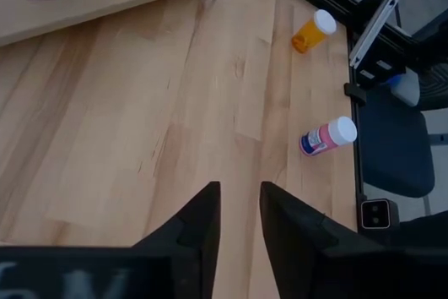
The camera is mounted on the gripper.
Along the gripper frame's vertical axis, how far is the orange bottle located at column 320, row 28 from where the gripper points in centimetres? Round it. up by 9
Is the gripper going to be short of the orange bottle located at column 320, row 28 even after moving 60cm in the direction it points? no
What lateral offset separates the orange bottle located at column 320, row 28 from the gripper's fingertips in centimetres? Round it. right by 16
